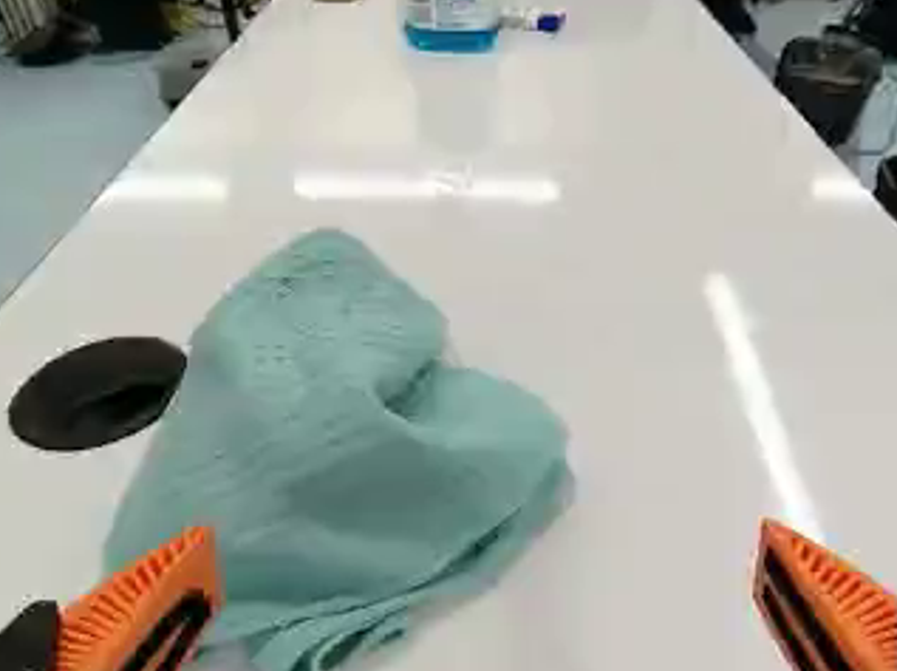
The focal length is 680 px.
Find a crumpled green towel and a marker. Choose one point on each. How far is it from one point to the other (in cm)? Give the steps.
Crumpled green towel: pixel (343, 457), depth ≈ 23.2 cm
Marker: pixel (536, 21), depth ≈ 82.8 cm
Difference across the image ≈ 49.5 cm
Depth difference = 82.8 - 23.2 = 59.6 cm
Total distance = √(difference across the image² + depth difference²) = √(49.5² + 59.6²) = 77.5 cm
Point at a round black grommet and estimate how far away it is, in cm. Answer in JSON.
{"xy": [100, 394], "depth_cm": 32.8}
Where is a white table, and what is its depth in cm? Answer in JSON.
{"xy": [652, 315], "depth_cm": 40.0}
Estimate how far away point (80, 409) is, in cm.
32.1
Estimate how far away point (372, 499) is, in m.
0.239
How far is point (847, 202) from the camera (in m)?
0.514
